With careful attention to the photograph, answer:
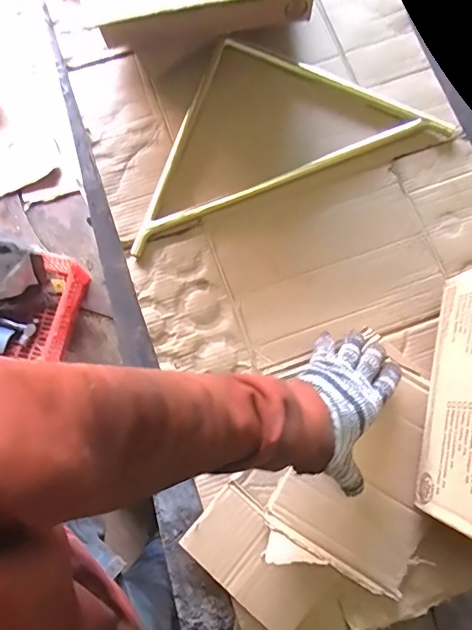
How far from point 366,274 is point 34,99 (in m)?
1.215

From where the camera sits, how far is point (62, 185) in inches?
52.65

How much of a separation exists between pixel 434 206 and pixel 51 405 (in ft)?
1.822

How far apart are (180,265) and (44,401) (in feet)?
1.228

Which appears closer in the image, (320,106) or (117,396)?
(117,396)

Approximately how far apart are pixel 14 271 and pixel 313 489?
3.360ft

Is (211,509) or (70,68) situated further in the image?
(70,68)

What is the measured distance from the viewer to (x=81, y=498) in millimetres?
257

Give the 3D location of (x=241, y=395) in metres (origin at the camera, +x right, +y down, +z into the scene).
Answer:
(0.004, 0.067, 0.371)

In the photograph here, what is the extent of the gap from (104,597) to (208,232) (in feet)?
1.397

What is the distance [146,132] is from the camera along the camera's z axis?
63.8 centimetres

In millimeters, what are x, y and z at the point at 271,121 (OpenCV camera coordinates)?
(50, -272, 625)

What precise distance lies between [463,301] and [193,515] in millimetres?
402

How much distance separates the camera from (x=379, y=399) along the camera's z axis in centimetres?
48.5

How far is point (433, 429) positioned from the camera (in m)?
0.501

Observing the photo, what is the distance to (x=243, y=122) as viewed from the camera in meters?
0.624

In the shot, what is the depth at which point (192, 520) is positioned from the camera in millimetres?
534

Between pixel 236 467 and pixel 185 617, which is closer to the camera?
pixel 236 467

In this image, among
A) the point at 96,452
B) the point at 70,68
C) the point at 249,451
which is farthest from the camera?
the point at 70,68

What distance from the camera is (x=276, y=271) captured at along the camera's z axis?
586 mm

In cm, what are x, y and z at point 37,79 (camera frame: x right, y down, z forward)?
(-57.8, -68.5, 129.5)

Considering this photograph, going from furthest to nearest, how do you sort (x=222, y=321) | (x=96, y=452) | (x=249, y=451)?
(x=222, y=321) > (x=249, y=451) > (x=96, y=452)

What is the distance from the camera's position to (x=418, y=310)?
581 millimetres
